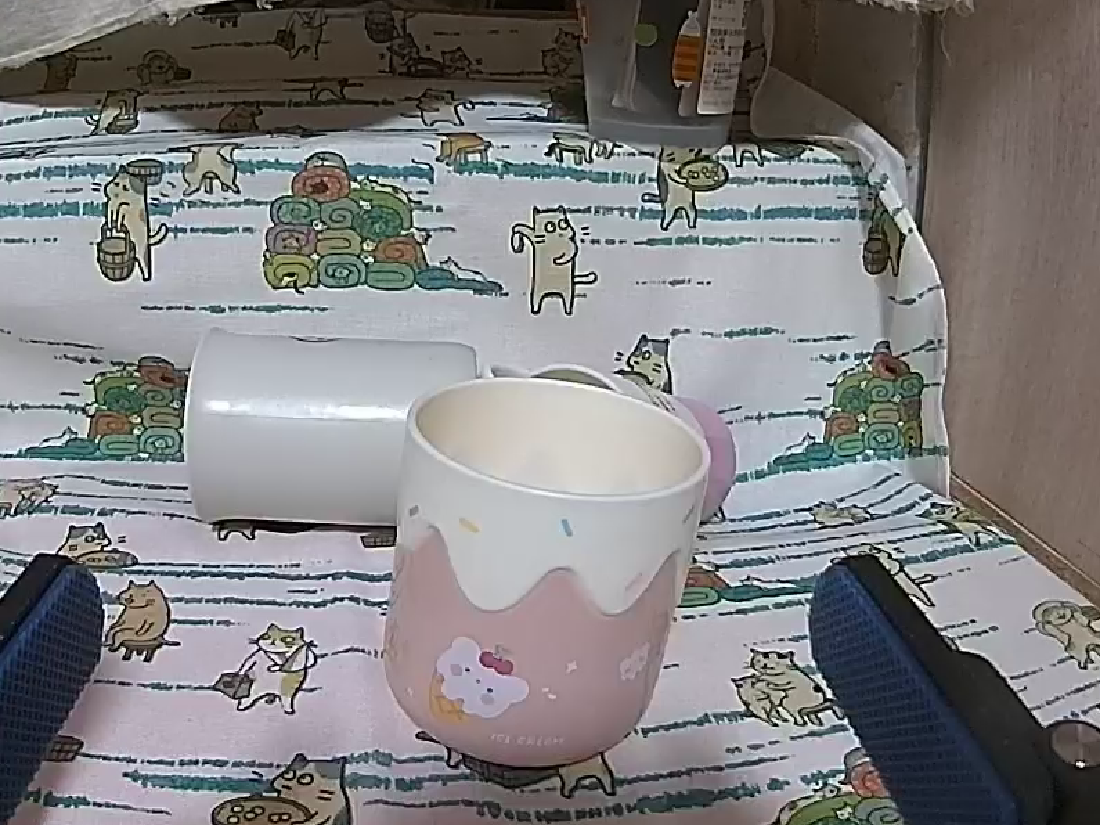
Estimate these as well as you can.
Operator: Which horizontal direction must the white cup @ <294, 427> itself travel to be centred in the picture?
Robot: right
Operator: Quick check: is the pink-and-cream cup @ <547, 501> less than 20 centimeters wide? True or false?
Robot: true
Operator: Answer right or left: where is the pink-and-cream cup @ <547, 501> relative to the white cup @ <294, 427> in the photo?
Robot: right
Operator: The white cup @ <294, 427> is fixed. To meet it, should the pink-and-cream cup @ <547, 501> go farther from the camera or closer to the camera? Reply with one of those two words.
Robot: farther
